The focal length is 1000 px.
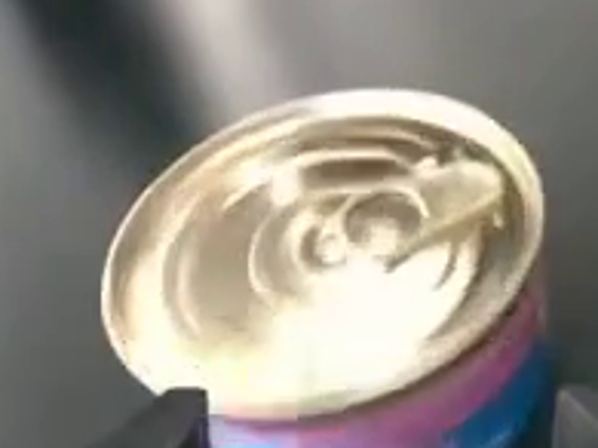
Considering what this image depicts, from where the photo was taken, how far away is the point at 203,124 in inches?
12.13

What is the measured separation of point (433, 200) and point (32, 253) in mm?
142

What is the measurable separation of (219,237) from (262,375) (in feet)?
0.118

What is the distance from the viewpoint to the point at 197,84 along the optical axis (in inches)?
12.83

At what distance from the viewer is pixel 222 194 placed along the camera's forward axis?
19.7 cm

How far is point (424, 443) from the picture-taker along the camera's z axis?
166 millimetres

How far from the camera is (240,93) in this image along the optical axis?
0.314 metres

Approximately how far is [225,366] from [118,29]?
23.2 cm

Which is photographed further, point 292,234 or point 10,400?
point 10,400

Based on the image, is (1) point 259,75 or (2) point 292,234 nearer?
(2) point 292,234

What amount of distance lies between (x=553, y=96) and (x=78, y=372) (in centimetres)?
14.6

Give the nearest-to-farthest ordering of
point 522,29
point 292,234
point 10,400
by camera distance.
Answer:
point 292,234, point 10,400, point 522,29

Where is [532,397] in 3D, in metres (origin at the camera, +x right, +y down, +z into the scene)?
(0.045, 0.034, 0.191)

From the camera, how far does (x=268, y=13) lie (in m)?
0.349

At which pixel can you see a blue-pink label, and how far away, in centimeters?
[415, 434], 16.3 centimeters

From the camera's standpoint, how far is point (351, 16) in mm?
333

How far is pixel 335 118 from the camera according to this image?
0.206 metres

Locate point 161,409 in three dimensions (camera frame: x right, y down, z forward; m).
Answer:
(-0.014, 0.018, 0.097)
